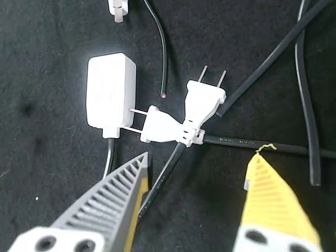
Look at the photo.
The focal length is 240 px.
1. How far does the camera sit from the spot at (111, 73) (centimetres)? Round it.
I'd estimate 16 centimeters.
2. Tell me the distance from the viewpoint to the white two-prong plug @ (163, 125). [centimetres] Round it.
The camera is 14 centimeters from the white two-prong plug @ (163, 125).
3. What's the camera depth reading for the white outlet block @ (111, 92) (centimetres)? Round it.
Approximately 16 centimeters.
